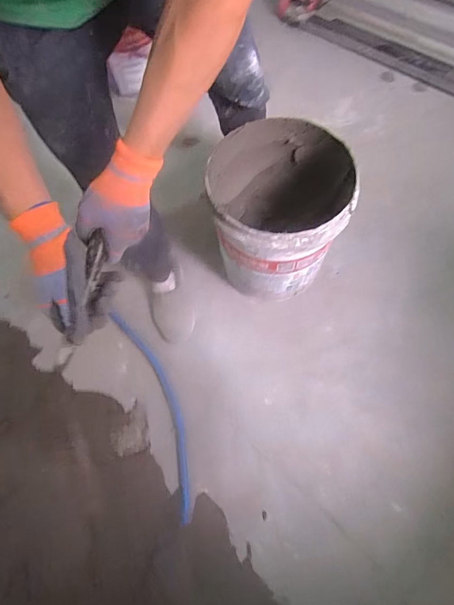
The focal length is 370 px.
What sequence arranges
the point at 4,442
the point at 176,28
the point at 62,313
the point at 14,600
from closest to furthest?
the point at 176,28, the point at 62,313, the point at 14,600, the point at 4,442

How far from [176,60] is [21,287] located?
905 mm

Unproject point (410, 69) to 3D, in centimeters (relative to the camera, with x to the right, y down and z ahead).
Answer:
(62.3, -79.1, 122.5)

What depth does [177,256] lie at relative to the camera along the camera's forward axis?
1023mm

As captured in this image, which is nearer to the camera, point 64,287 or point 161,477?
point 64,287

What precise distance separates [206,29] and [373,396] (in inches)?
32.10

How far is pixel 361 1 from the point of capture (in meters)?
1.31

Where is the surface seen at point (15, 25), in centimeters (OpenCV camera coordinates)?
(-25.4, -33.1, 41.5)

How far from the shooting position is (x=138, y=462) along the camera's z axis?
2.845 feet

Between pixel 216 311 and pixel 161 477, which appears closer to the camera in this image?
pixel 161 477

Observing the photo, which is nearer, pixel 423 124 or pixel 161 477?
pixel 161 477

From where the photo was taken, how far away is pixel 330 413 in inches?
34.91

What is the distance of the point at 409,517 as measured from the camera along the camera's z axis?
0.78 metres

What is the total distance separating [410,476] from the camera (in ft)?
2.66

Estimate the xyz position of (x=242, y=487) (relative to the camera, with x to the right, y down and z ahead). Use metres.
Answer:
(0.034, 0.405, 0.841)

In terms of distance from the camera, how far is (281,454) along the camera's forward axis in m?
0.86

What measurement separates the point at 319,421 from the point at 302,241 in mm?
443

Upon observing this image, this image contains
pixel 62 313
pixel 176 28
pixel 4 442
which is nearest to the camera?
pixel 176 28

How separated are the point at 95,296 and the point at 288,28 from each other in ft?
4.53

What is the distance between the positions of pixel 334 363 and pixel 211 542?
47.7cm

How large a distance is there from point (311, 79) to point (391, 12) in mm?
381

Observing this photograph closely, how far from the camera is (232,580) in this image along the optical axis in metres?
0.77

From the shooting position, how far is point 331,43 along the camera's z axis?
129.7 cm
